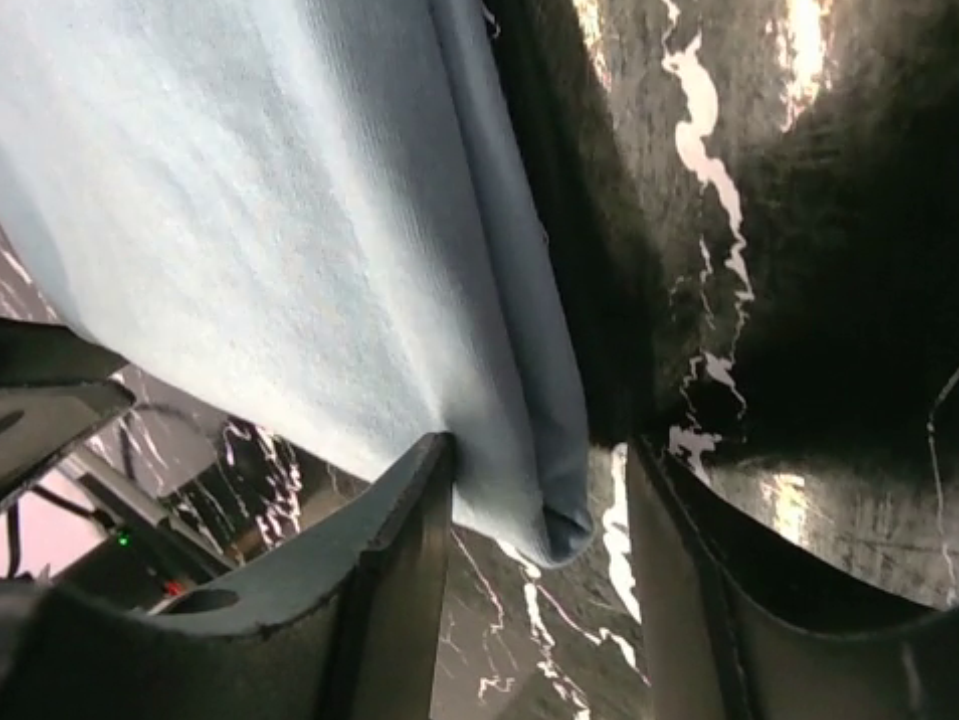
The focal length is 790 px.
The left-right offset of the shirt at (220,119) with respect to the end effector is 2.6in to the left.
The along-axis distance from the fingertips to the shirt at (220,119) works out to 2.3in.
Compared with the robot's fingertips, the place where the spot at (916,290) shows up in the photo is higher.
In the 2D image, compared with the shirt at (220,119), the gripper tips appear lower.
